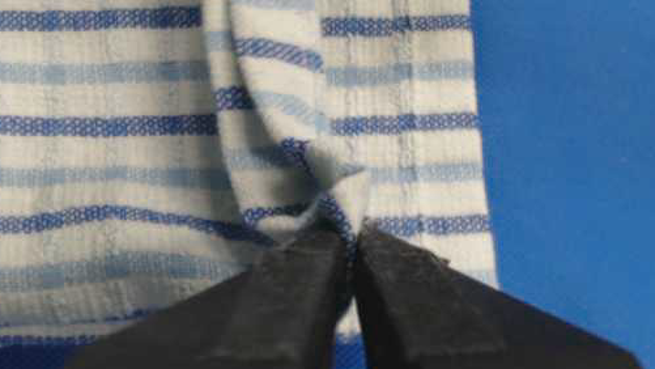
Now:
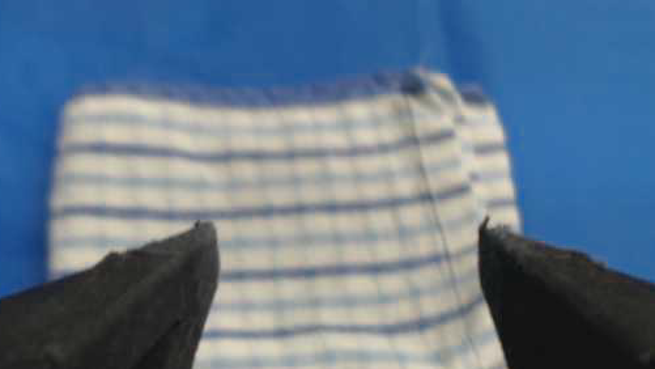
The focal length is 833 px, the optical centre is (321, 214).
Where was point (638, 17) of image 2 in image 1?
out of view
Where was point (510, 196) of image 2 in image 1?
[464, 14]
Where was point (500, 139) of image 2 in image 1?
out of view
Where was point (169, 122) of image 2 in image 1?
out of view
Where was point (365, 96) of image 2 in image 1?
out of view
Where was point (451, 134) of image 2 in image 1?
out of view
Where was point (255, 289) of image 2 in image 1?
[26, 148]
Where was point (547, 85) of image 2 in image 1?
out of view
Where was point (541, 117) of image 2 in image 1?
out of view
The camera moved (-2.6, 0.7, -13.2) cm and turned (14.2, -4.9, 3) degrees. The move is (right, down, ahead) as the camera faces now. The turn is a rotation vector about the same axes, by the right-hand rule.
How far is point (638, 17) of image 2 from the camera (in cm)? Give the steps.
In image 1: out of view, so can't triangulate
Estimated depth ≈ 41.0 cm
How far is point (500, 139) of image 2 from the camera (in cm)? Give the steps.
In image 1: out of view, so can't triangulate
Estimated depth ≈ 37.0 cm
